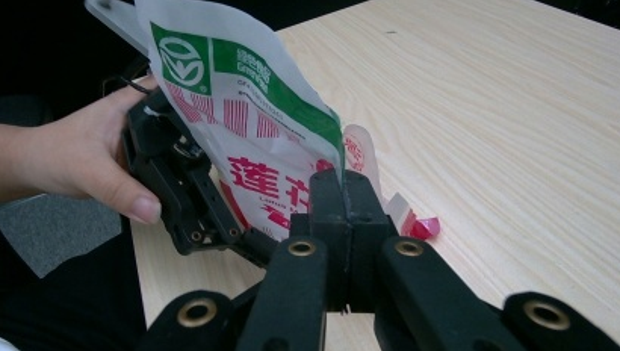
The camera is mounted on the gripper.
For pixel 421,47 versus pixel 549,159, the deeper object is pixel 421,47.
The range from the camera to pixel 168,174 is 187 mm.
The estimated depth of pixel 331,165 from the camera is 117 mm.
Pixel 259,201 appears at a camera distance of 161 mm.
